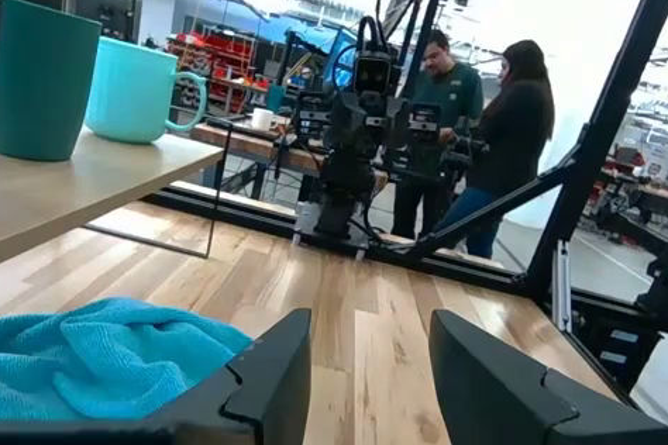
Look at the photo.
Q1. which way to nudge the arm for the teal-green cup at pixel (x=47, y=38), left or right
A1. left

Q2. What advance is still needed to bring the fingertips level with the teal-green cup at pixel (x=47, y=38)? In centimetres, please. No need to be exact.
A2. 23

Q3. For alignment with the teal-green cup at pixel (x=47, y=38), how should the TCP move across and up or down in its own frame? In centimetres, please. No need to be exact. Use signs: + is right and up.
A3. -20, 9

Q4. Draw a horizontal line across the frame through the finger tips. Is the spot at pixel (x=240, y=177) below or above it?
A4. above

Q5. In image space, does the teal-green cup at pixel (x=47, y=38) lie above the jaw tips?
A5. yes

